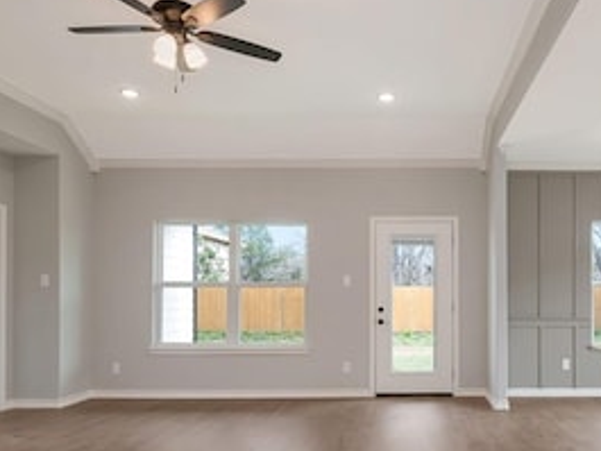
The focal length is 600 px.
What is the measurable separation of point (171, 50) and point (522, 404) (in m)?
4.82

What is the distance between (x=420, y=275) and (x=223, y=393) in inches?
102

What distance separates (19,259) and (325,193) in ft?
10.5

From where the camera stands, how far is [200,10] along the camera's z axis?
3.43m

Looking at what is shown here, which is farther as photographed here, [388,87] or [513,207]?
[513,207]

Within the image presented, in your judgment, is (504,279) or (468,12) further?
(504,279)

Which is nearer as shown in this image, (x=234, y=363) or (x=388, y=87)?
(x=388, y=87)

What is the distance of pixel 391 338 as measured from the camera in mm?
6696

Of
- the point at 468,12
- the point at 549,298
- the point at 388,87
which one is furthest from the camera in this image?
the point at 549,298

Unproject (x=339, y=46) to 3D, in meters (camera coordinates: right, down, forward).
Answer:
(0.32, -1.28, 4.48)

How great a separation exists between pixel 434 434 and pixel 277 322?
259 cm

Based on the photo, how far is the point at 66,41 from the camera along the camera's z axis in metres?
4.82

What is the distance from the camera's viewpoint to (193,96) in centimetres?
594

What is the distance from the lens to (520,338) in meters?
6.58

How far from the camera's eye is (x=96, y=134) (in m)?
7.06

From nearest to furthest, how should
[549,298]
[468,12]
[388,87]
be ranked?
[468,12] → [388,87] → [549,298]

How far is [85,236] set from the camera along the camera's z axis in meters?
7.16

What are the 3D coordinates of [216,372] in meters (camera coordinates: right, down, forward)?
(-0.89, 1.69, 6.95)

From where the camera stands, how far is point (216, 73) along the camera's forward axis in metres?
5.28

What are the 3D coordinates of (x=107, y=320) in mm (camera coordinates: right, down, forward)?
(-2085, 1103, 7156)

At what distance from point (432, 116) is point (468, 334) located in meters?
2.42

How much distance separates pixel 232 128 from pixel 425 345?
3192 mm

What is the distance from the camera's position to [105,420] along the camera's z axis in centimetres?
582
